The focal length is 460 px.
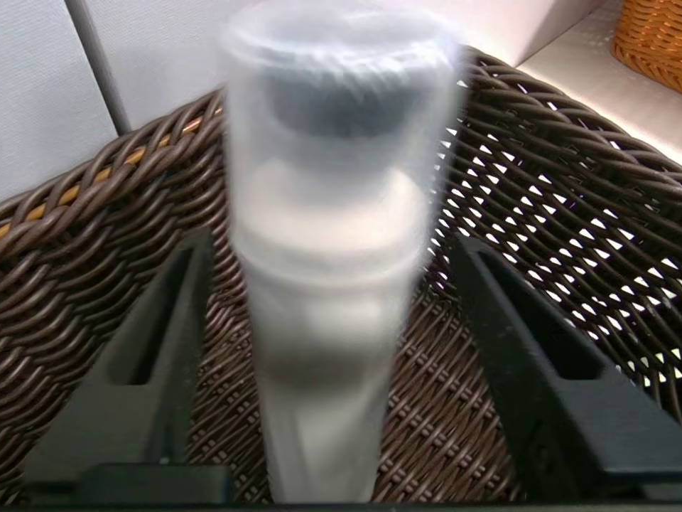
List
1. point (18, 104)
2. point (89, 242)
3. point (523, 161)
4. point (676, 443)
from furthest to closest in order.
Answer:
point (523, 161)
point (89, 242)
point (18, 104)
point (676, 443)

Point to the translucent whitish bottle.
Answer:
[333,214]

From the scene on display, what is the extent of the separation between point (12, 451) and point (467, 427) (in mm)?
176

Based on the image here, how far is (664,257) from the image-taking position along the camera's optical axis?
0.524 feet

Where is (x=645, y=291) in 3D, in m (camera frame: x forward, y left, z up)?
(0.169, -0.105, -0.012)

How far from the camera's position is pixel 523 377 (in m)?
0.093

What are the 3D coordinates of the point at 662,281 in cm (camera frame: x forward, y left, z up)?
(16.3, -10.7, -0.8)

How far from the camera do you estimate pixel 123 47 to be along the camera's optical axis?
0.392 feet

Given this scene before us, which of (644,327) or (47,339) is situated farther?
(644,327)

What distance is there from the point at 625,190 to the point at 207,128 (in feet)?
0.453

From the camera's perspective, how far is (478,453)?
19.1 cm

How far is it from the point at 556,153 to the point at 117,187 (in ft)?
0.479

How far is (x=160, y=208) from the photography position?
14.4 centimetres

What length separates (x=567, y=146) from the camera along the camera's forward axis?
164 millimetres

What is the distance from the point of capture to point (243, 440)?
182 millimetres

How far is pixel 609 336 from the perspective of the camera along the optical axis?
0.606 ft
